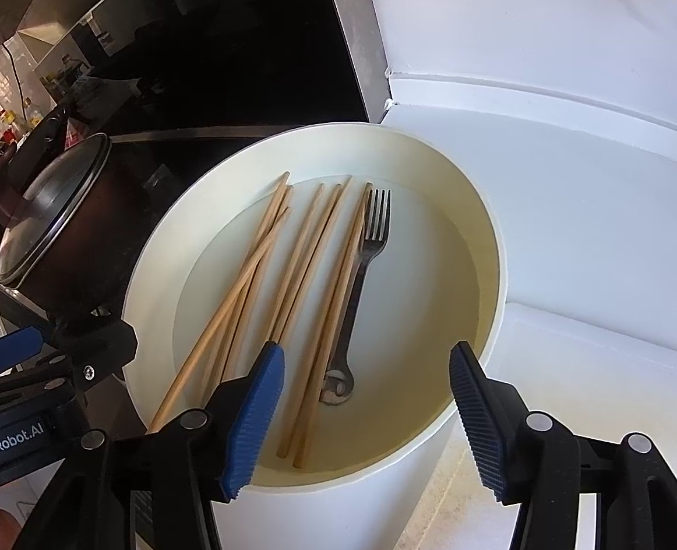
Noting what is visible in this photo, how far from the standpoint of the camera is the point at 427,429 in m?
0.155

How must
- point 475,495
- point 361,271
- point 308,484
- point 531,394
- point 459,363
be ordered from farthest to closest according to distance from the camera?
point 361,271 → point 531,394 → point 475,495 → point 308,484 → point 459,363

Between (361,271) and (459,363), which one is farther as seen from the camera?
(361,271)

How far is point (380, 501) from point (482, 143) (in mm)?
346

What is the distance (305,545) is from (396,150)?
0.311 metres

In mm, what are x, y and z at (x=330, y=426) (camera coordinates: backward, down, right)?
(-222, 99, -6)

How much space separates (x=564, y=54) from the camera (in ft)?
0.860

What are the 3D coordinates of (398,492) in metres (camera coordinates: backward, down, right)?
(-0.204, 0.144, 0.037)

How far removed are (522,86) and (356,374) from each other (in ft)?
1.138

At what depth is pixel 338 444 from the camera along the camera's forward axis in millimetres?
214

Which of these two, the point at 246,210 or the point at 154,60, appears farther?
the point at 154,60

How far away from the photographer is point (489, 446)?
0.234 ft

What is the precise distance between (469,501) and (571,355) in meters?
0.121

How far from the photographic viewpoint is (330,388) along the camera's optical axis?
0.234 metres

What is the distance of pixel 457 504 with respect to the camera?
18.3 centimetres

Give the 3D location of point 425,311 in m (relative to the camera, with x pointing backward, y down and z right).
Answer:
(-0.244, 0.026, 0.060)

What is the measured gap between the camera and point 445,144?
353mm

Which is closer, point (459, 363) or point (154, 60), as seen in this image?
point (459, 363)

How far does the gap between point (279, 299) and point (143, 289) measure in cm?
12.2

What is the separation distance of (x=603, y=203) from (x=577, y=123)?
116 millimetres

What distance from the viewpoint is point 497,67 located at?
319 mm

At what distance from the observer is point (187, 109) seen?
19.23 inches

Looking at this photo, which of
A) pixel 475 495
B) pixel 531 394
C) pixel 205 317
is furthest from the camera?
pixel 205 317
